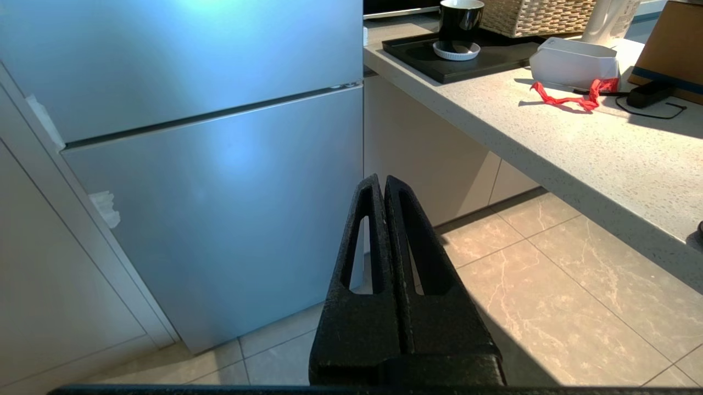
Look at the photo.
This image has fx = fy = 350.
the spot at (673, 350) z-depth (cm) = 112.3
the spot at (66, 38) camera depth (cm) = 55.7
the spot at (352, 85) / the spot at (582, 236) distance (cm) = 122.2
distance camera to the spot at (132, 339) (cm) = 108.8
